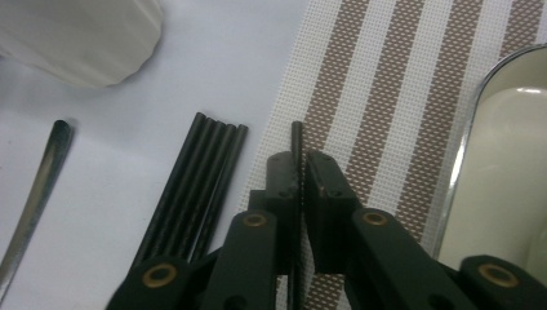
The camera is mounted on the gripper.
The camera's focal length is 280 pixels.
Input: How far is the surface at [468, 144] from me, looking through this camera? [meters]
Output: 0.11 m.
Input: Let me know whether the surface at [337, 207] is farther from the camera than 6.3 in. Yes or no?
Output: no
